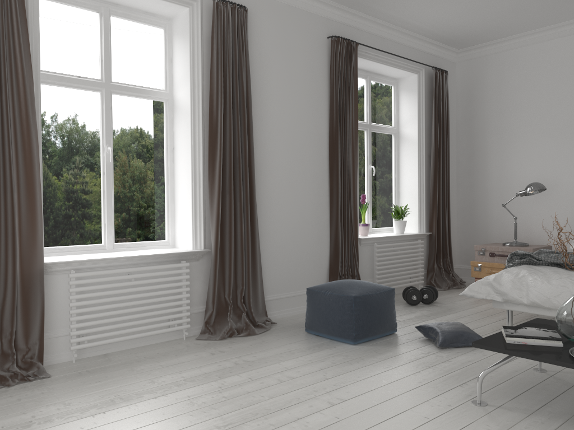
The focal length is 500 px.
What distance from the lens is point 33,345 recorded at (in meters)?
3.05

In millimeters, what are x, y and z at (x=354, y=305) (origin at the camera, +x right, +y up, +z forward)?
(492, -663, 3620)

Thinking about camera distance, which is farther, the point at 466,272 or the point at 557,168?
the point at 466,272

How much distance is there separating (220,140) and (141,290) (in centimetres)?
130

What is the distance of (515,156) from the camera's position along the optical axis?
6.01m

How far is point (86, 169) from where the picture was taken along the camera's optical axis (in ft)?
12.3

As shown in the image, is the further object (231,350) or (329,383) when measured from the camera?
(231,350)

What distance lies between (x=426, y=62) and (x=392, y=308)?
3.58m

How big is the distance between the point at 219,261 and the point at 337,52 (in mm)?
2412

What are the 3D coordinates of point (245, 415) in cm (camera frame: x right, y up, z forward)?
(-20, -98, 243)

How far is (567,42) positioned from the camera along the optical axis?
5.55m

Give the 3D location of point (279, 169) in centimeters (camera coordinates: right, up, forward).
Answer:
(-7, 41, 455)

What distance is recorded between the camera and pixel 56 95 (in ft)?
11.9

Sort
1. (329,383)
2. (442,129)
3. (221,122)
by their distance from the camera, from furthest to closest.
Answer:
(442,129)
(221,122)
(329,383)

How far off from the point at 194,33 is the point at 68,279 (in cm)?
213

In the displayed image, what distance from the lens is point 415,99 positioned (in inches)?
240

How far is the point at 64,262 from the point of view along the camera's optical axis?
3248 mm

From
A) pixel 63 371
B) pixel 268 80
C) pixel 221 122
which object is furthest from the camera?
pixel 268 80

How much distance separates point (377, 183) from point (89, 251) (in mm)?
3542

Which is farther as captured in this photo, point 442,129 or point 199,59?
point 442,129

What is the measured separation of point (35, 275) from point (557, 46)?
5755mm

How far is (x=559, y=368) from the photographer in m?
3.07

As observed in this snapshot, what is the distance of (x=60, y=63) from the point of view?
3.63 meters
